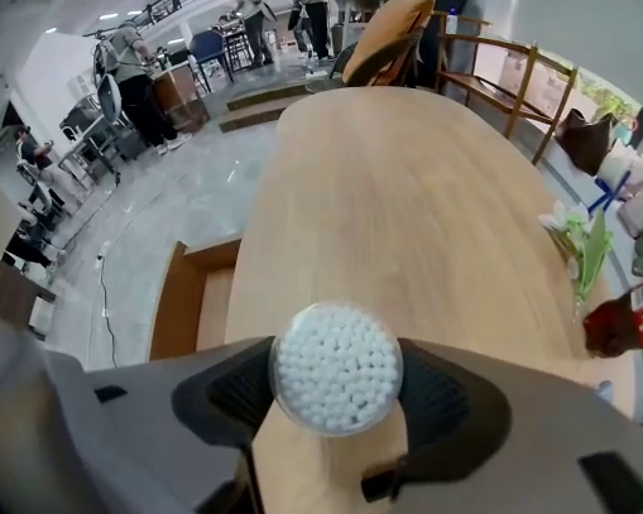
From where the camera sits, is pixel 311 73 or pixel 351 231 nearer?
pixel 351 231

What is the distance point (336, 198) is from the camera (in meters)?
0.23

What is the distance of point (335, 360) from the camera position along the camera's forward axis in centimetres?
8.0

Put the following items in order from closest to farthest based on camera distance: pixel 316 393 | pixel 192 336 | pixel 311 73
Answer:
pixel 316 393, pixel 192 336, pixel 311 73

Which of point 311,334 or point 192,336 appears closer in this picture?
point 311,334

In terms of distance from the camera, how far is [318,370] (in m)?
0.08

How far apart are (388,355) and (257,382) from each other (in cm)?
5.9

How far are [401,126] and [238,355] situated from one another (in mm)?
427

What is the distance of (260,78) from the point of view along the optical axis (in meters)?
1.72

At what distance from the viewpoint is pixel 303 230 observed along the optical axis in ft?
0.71

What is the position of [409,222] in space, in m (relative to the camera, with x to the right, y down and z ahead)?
(0.100, -0.038, 0.199)

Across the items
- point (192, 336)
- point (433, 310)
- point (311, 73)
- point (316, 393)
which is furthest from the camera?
point (311, 73)

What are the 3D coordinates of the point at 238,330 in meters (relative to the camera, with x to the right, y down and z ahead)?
(-0.081, 0.070, 0.173)

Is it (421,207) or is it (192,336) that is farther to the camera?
(192,336)

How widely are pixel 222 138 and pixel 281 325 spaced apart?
189.3 centimetres

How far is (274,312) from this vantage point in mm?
176

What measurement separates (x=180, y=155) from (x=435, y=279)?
2.15m

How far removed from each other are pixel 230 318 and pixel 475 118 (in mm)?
638

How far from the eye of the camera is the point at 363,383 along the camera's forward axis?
0.07 m

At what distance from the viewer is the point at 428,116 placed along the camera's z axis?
0.33 metres

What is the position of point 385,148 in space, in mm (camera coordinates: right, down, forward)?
(105, -181, 277)

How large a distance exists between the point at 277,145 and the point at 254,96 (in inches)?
74.21

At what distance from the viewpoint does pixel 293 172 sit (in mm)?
275
